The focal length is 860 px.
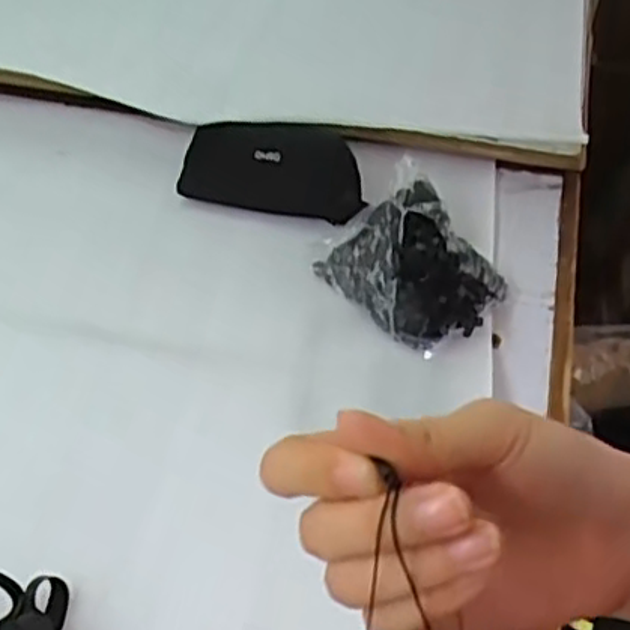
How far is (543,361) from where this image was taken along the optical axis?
0.79 meters

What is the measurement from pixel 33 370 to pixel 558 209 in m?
0.54

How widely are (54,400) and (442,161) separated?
44.0cm

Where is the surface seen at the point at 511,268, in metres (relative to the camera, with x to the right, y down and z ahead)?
(0.187, -0.044, 0.819)

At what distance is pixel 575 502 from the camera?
25.9 centimetres

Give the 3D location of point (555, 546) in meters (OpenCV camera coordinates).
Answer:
(0.072, 0.069, 0.261)

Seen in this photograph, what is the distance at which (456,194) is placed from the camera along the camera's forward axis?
0.84 meters

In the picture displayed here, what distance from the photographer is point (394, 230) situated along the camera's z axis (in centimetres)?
77.9

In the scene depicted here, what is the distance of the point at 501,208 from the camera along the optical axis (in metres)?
0.89

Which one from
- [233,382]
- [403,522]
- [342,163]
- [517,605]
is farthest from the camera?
[342,163]

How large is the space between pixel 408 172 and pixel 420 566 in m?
0.63

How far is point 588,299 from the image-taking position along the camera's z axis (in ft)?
5.26

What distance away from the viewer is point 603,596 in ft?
0.89

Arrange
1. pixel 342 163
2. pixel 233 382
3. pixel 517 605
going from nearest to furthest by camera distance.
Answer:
1. pixel 517 605
2. pixel 233 382
3. pixel 342 163

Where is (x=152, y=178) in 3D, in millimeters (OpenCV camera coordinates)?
(-168, -141, 877)

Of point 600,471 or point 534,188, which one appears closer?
point 600,471

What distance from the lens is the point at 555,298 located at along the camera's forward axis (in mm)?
804

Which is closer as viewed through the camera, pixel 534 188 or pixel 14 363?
pixel 14 363

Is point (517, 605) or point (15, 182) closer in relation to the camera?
point (517, 605)

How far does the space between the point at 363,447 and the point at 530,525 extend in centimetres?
6.8

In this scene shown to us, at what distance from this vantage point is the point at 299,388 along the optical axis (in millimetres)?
741

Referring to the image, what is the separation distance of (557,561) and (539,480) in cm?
2.9

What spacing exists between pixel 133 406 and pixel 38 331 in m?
0.12
